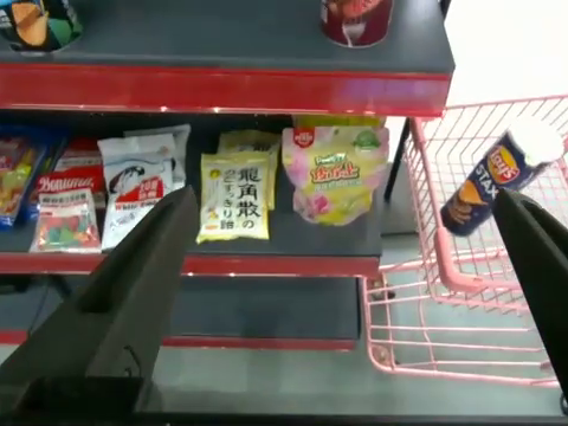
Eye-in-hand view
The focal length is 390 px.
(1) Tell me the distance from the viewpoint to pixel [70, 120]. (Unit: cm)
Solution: about 83.7cm
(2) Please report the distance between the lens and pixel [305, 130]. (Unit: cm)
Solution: about 61.1cm
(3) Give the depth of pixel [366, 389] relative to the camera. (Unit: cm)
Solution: about 102.6cm
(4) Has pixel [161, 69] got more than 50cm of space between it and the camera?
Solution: no
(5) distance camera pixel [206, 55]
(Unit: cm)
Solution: about 35.3cm
